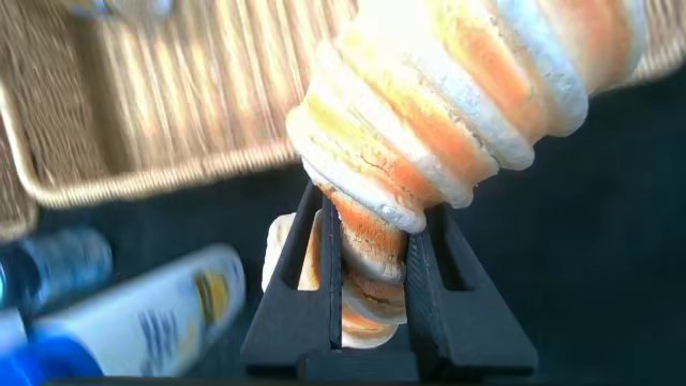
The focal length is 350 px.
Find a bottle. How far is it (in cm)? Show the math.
Location: (56, 266)
Edge pixels: (46, 236), (60, 298)
Apparent span = sqrt((60 - 46)**2 + (298 - 236)**2) = 64 px
Actual span ~ 4.8 cm
Depth = focal length * actual span / apparent span = 350 * 4.8 / 64 = 26.2 cm
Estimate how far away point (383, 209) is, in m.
0.087
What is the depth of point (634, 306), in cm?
22.7
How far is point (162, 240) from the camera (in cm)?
29.0
